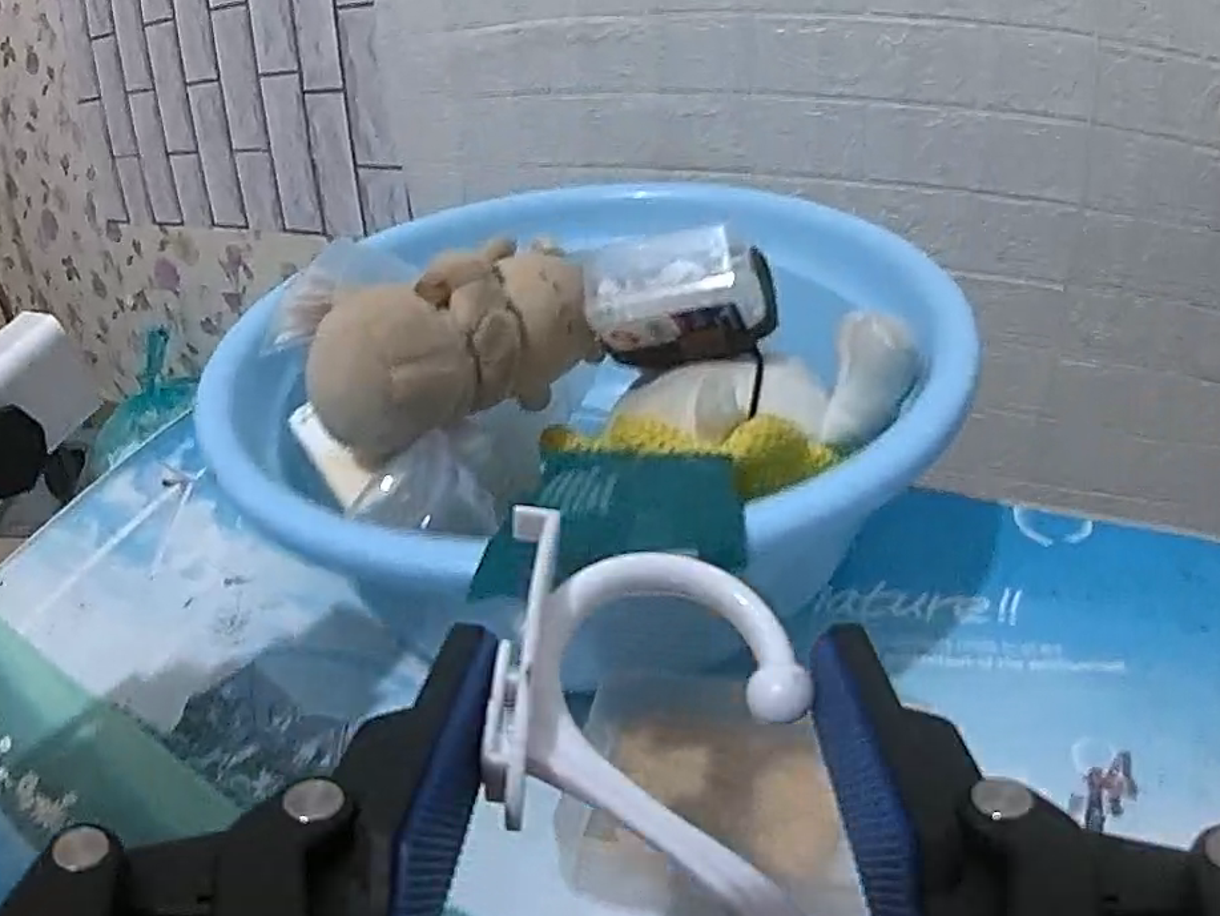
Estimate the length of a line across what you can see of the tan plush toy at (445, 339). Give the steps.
Actual span ≈ 4.3 cm
Edges: (425, 269), (468, 415)
Span in the image = √((468 − 425)² + (415 − 269)²) = 152 px
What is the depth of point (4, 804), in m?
0.195
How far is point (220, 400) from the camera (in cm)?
22.2
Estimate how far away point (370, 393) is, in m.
0.202
